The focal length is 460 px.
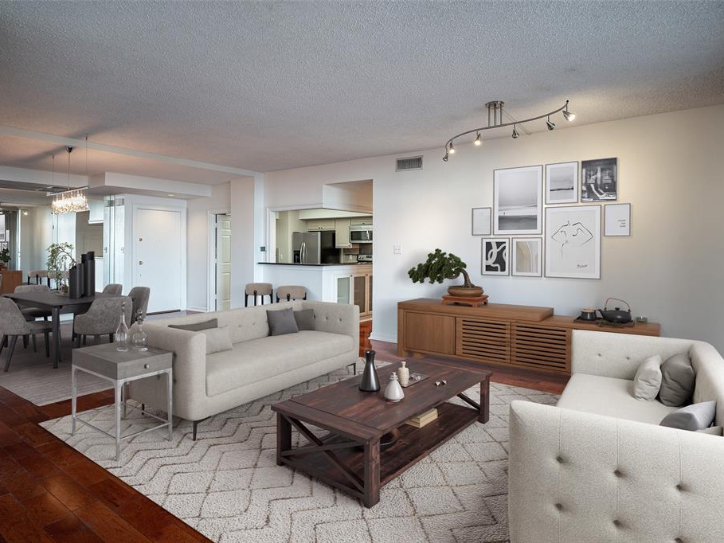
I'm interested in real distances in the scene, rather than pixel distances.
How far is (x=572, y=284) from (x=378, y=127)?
9.05 feet

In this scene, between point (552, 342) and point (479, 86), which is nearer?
point (479, 86)

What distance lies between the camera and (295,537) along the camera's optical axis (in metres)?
2.07

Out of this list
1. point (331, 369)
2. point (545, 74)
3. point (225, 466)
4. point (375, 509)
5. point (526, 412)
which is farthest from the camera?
point (331, 369)

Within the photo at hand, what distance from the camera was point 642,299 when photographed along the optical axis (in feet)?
15.1

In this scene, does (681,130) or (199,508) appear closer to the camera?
(199,508)

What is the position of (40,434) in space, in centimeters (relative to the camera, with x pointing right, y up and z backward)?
(-225, -114, -325)

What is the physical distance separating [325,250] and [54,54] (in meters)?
6.88

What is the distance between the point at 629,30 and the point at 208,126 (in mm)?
4068

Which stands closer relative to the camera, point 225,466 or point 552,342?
point 225,466

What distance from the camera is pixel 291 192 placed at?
7.69 m

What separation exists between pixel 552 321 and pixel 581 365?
1.45m

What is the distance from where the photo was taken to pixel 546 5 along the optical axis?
8.31 ft

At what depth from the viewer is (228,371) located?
3.30m

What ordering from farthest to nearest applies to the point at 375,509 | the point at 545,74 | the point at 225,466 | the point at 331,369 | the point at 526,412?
the point at 331,369 → the point at 545,74 → the point at 225,466 → the point at 375,509 → the point at 526,412

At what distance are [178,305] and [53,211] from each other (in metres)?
3.21

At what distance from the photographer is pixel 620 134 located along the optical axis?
4668mm

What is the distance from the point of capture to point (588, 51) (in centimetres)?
309

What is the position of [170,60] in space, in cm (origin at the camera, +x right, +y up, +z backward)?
(-139, 153, -335)

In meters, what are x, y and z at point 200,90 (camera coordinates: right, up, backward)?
(-1.38, 1.55, -3.95)

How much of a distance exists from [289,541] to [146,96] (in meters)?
3.82

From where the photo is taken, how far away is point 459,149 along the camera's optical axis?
18.9 feet

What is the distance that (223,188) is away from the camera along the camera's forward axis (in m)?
8.96
